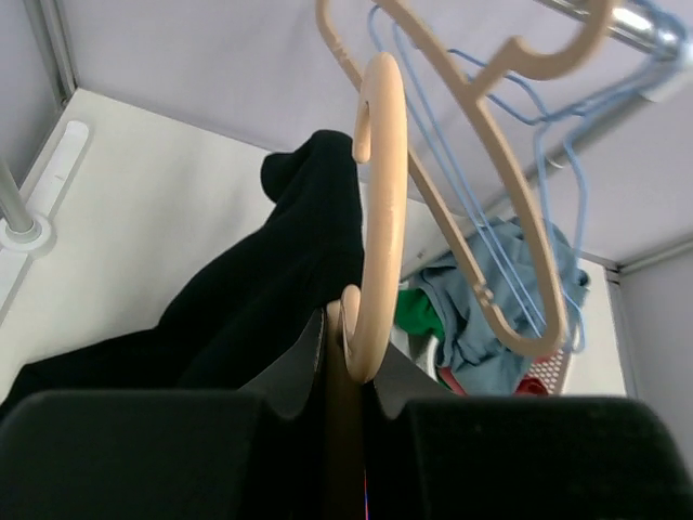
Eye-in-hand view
| viewer distance to the point at (181, 232) | 62.9 cm |
| depth order the t-shirt near (272, 294) vs the point at (671, 50) - farther | The point at (671, 50) |
| the point at (661, 191) camera depth | 77.1 cm |
